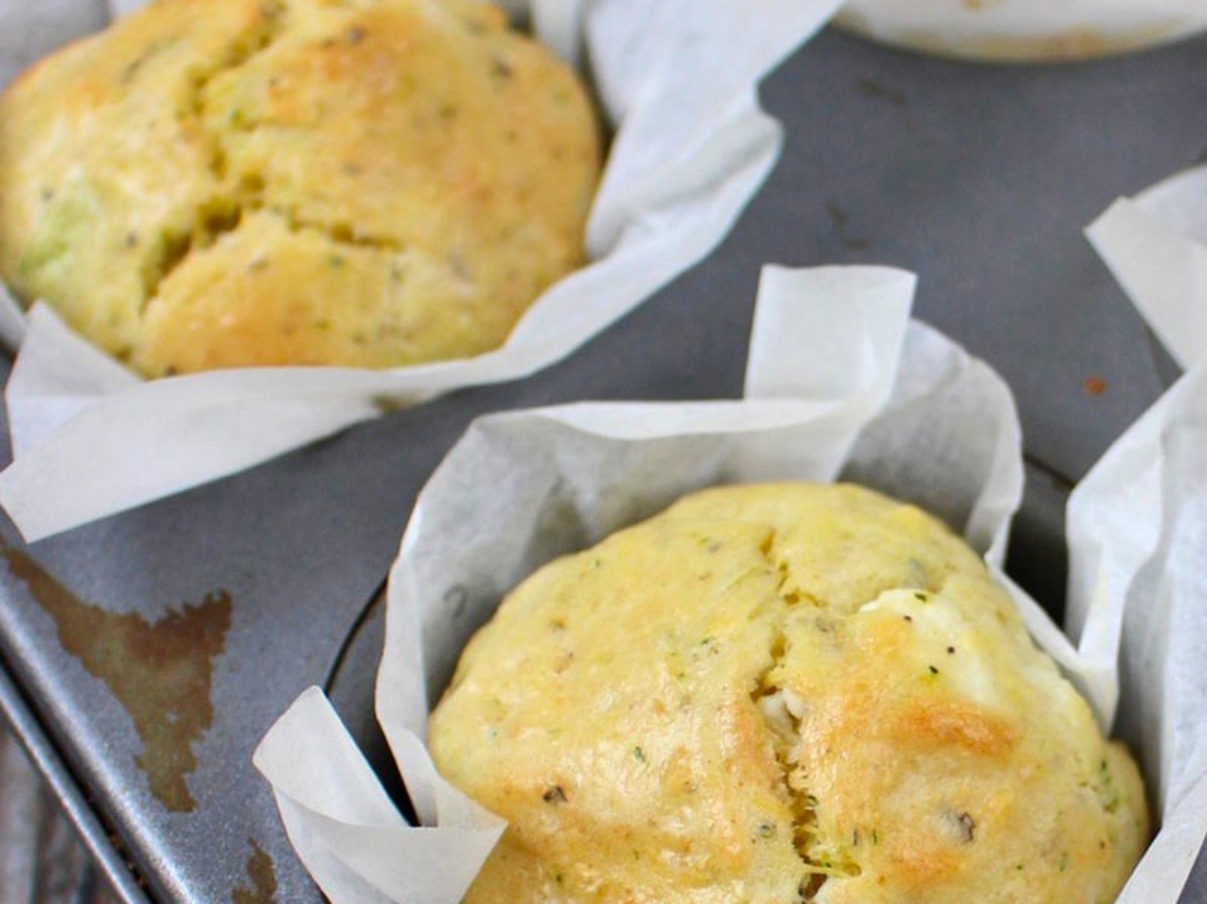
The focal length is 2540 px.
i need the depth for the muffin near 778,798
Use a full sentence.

The estimated depth of the muffin near 778,798 from the camera is 0.237 metres.

